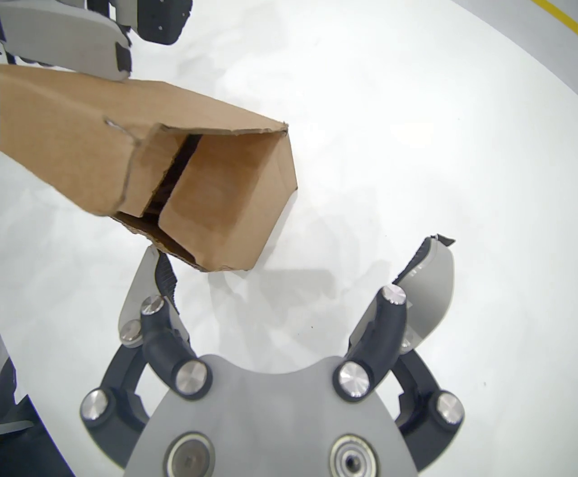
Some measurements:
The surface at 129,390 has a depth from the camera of 6.9 cm.
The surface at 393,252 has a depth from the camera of 16.7 cm.
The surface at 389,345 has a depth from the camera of 6.6 cm.
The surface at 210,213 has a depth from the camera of 11.1 cm.
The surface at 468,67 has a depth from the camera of 18.1 cm.
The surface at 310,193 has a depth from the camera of 18.4 cm.
